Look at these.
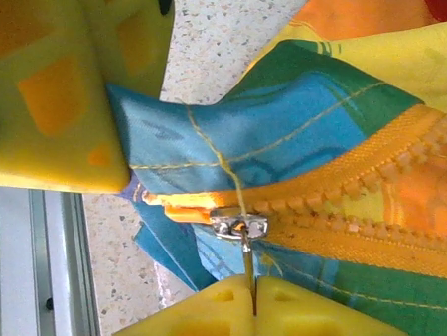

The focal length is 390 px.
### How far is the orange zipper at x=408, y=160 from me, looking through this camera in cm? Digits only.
7.2

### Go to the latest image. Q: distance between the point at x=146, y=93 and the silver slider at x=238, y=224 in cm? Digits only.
3.3

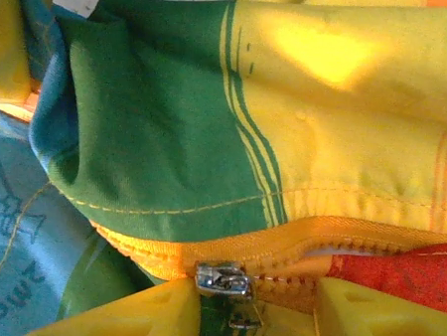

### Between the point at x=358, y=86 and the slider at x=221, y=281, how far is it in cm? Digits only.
5.6

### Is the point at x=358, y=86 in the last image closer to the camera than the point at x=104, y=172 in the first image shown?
No

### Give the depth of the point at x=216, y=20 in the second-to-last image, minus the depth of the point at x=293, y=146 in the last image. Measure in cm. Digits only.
15.5

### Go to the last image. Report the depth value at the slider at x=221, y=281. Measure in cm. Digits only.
8.6

